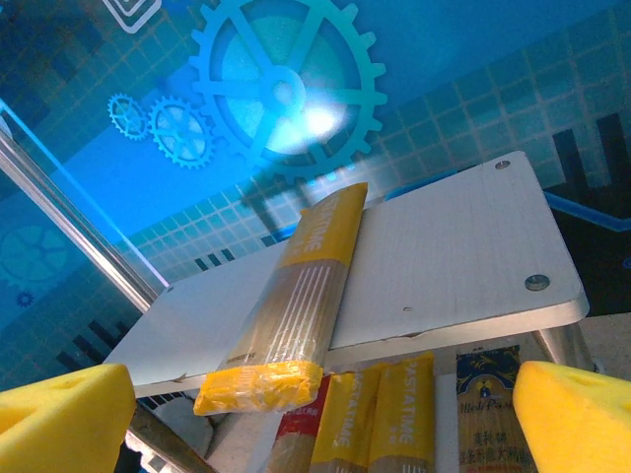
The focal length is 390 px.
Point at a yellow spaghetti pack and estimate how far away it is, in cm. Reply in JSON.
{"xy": [401, 443], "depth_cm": 45.7}
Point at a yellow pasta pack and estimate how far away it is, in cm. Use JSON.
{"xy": [342, 442], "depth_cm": 49.9}
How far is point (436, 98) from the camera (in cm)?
46.8
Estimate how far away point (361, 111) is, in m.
0.512
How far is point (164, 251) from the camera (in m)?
0.840
